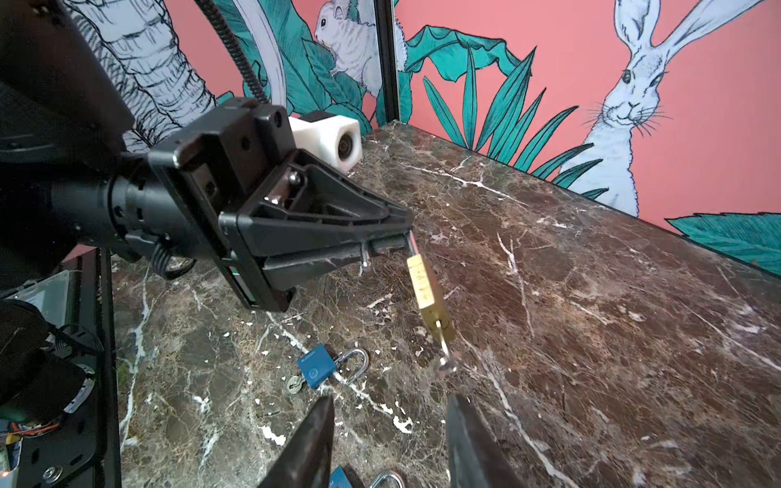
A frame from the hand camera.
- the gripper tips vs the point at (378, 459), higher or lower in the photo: higher
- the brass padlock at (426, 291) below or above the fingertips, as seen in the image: above
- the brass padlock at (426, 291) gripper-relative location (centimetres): right: 1.8; up: 2.3; forward: 3.3
